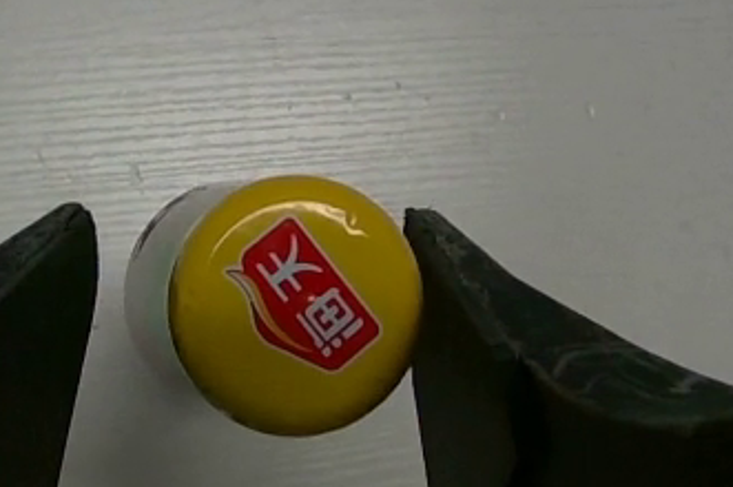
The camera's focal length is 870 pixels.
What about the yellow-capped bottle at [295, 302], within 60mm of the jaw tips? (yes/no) yes
